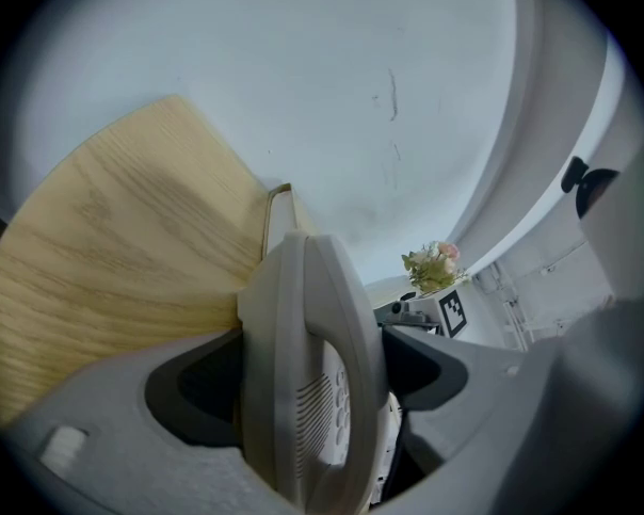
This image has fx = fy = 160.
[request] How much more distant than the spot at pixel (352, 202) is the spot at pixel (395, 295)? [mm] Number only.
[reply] 66
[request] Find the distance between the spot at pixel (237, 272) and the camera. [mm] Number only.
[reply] 132
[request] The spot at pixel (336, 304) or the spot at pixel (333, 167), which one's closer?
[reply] spot at pixel (336, 304)
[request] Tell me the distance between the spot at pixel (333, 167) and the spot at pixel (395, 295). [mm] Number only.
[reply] 358
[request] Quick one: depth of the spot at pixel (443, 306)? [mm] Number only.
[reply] 168
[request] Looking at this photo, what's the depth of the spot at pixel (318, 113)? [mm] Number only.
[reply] 180
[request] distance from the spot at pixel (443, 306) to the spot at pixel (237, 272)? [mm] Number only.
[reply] 230
